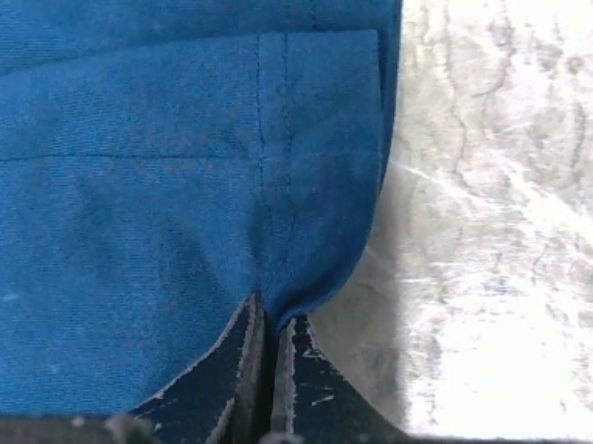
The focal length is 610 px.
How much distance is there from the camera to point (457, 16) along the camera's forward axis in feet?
0.48

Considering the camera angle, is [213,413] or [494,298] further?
[494,298]

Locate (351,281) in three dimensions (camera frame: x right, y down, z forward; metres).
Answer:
(0.014, 0.015, 0.152)

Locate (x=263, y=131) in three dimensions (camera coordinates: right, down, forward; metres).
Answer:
(-0.008, -0.021, 0.145)

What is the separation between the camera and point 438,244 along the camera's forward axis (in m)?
0.15

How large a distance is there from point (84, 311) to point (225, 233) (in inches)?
1.67

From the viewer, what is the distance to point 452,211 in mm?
148

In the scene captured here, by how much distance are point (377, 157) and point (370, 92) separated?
0.02 metres

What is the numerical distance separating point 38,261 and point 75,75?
0.05 meters

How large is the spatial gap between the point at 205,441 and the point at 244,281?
0.273 ft

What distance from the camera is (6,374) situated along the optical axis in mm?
158

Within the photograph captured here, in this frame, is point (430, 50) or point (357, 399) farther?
point (430, 50)

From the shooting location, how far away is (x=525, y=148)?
0.15 meters

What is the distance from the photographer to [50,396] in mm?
158

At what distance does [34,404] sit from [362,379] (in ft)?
0.28

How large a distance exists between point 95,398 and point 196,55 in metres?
0.09

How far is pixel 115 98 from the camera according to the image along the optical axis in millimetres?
149

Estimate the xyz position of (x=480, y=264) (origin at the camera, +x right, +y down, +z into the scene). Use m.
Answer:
(0.045, 0.010, 0.147)

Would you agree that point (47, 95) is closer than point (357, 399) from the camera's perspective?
No

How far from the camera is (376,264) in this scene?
0.15m

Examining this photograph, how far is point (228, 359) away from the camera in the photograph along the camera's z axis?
0.10m
